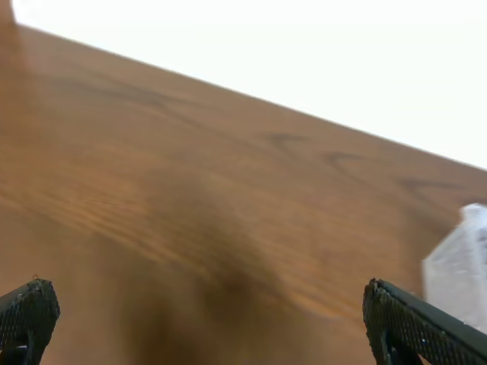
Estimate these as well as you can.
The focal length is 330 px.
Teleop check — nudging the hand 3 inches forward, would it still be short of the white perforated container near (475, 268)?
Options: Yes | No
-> Yes
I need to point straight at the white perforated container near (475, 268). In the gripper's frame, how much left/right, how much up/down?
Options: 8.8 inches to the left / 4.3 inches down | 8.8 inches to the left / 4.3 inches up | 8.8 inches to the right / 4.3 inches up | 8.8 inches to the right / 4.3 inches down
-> 8.8 inches to the right / 4.3 inches down
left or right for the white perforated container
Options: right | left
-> right
